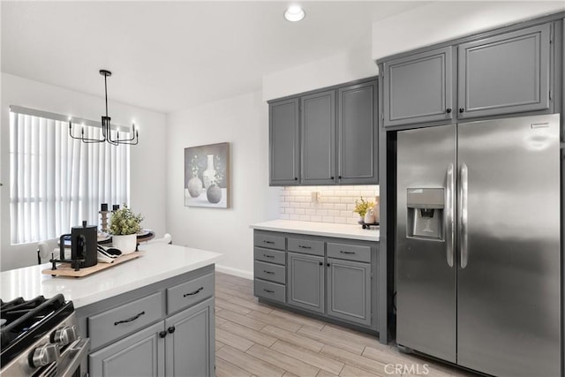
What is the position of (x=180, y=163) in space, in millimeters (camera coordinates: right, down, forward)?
(-1904, -462, 5258)

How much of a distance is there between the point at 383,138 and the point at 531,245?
1291mm

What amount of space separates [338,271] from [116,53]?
10.7 ft

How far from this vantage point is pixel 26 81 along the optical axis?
3662mm

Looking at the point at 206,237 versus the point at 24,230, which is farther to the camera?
the point at 206,237

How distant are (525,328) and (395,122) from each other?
1.72 m

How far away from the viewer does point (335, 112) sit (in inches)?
122

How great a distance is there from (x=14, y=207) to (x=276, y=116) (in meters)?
3.50

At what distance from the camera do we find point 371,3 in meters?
2.26

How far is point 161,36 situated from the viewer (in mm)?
2686

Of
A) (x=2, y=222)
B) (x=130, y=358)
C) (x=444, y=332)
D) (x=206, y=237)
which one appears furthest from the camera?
(x=206, y=237)

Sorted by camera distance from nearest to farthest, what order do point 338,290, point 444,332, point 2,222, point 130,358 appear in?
point 130,358 → point 444,332 → point 338,290 → point 2,222

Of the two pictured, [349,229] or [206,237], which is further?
[206,237]

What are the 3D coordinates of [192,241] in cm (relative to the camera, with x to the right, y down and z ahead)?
(-162, 96, 509)

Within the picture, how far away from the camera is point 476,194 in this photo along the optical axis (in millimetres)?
2029

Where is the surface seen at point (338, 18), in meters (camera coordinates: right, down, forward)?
(0.49, -1.49, 2.46)

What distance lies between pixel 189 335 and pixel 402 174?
1.96 metres

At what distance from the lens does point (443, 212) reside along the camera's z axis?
214 centimetres

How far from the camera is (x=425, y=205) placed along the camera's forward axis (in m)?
2.21

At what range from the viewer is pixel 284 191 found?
12.8 feet

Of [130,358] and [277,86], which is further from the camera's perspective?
[277,86]

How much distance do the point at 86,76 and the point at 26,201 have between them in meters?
1.80

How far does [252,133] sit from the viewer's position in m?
4.28
